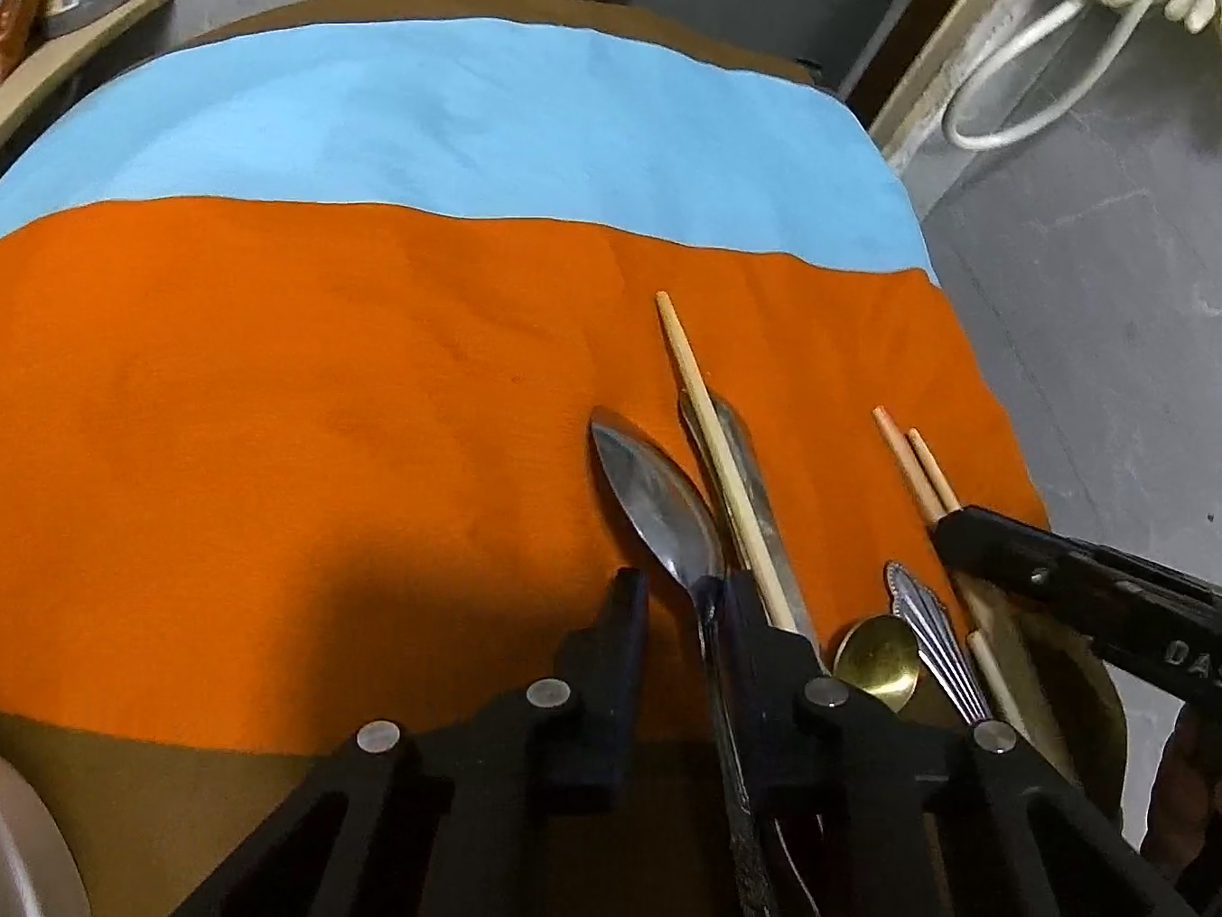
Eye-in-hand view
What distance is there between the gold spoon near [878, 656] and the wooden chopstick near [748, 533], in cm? ~4.5 cm
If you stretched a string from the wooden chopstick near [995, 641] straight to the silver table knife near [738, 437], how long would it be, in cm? ~10.7 cm
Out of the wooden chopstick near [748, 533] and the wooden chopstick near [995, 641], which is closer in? the wooden chopstick near [748, 533]
